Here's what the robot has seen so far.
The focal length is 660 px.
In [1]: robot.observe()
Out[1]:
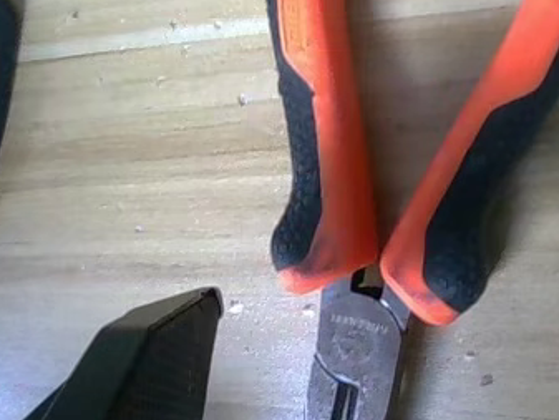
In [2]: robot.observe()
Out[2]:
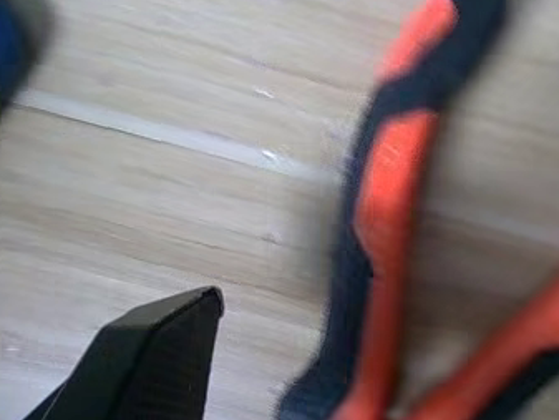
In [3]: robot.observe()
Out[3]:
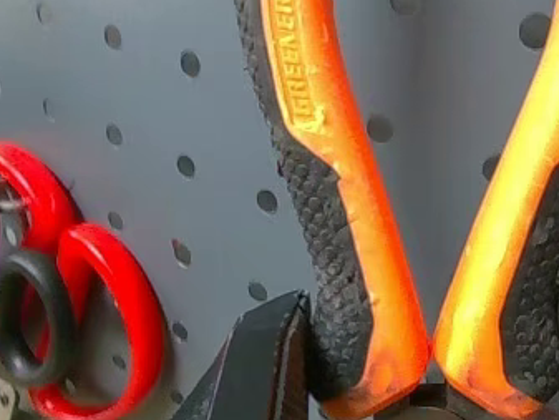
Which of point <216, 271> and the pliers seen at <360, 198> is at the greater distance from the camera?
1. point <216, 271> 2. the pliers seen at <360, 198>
1.

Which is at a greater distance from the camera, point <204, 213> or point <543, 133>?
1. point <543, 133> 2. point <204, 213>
2.

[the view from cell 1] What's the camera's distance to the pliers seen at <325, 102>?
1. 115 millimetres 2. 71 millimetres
1.

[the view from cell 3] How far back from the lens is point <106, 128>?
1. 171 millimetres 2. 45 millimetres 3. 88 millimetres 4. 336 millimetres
1.

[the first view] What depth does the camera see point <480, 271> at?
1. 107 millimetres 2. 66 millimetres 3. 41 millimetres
1.

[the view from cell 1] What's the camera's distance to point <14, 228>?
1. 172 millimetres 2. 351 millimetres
1.

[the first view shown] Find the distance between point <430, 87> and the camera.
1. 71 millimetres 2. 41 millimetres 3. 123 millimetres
3.

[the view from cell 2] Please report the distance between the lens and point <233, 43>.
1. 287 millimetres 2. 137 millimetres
2.

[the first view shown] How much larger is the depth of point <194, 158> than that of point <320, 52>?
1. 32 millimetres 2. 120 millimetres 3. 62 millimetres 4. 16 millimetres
1.

